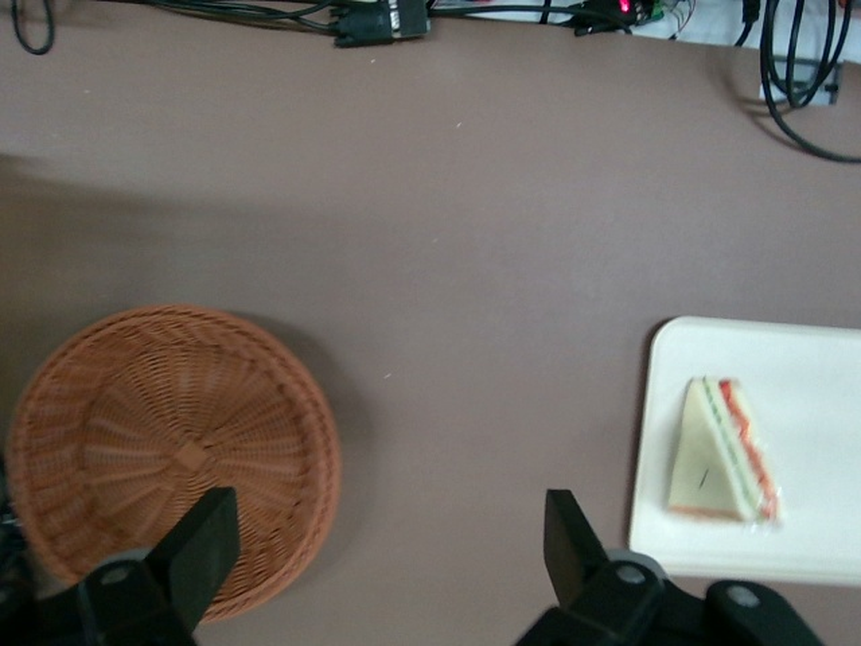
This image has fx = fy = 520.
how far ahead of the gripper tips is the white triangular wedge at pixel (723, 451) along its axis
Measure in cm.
30.1 cm from the fingertips.
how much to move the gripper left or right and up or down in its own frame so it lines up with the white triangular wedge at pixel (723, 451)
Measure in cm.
Shift 28.1 cm to the right and 11.2 cm down.
